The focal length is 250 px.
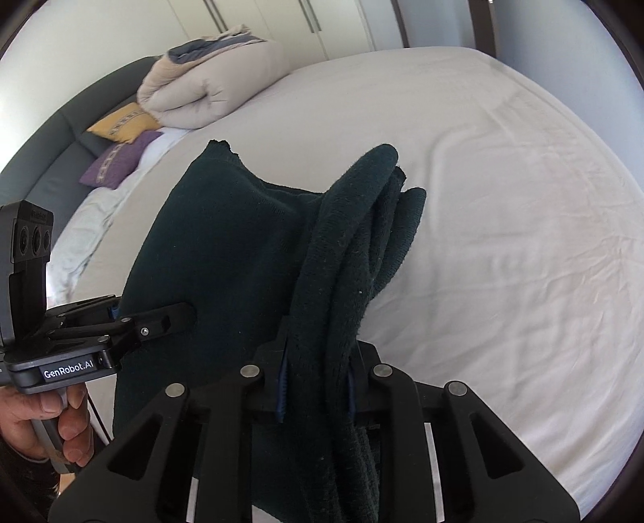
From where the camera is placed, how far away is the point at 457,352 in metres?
0.194

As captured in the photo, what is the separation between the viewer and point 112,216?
0.788 meters

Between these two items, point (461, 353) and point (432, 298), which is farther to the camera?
point (432, 298)

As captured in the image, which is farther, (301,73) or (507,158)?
(301,73)

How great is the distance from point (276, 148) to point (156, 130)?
1.044 m

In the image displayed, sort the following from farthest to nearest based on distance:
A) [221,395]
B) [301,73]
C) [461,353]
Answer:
1. [301,73]
2. [461,353]
3. [221,395]

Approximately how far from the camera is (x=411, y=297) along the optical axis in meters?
0.244

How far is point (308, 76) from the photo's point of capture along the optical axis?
0.965 m

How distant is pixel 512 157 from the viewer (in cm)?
29.4

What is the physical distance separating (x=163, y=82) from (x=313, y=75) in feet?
2.448

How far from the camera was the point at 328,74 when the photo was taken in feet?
2.902

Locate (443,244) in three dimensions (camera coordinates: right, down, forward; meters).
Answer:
(0.151, -0.021, 0.265)

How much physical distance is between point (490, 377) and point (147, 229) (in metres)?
0.742

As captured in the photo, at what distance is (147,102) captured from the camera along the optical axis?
92.8cm

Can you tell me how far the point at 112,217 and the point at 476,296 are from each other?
1.182 metres

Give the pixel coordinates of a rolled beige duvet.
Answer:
(201, 93)

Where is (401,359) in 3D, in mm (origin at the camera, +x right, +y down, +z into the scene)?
(81, 90, 211)

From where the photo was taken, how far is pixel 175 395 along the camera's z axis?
6.2 centimetres
